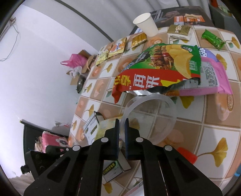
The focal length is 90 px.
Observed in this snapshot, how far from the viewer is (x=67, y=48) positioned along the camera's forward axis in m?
1.064

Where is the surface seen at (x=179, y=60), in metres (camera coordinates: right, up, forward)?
(0.078, 0.053, 0.101)

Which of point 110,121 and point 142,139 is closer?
point 142,139

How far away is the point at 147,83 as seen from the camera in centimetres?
11.4

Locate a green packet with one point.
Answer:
(212, 39)

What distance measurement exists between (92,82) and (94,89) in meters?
0.060

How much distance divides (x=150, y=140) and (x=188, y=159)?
0.281 ft

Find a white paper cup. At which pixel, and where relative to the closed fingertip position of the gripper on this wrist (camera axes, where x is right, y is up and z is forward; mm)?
[146, 24], offset (79, 281, 96)

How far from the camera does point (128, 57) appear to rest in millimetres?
314

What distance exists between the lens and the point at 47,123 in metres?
1.121

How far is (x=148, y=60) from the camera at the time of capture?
12.9 centimetres

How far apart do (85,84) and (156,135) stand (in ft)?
1.432

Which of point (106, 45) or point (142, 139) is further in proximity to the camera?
point (106, 45)

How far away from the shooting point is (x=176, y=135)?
0.133m

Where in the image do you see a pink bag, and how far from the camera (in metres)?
[73,60], 1.061 metres

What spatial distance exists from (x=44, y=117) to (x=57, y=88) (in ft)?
1.752

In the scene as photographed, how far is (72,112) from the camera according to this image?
1.452 m

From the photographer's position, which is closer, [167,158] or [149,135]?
[167,158]

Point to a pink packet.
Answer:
(211, 80)

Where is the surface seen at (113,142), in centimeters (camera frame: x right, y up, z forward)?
(-0.8, -4.0, 7.9)

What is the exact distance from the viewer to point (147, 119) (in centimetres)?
18.2

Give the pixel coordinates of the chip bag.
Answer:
[158, 68]

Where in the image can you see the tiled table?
(211, 108)
